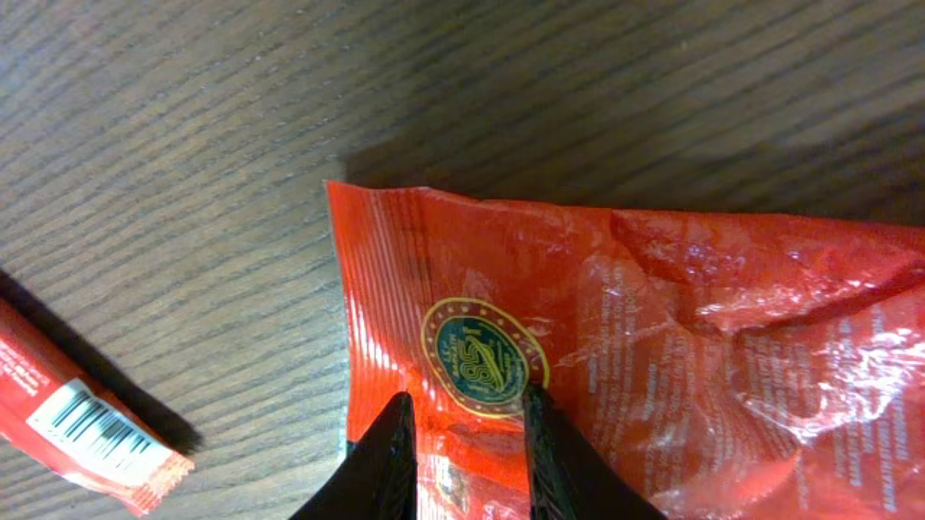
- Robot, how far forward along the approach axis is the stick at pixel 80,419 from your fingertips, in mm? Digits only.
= 22
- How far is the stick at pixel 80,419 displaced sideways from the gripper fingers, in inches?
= left: 3.9
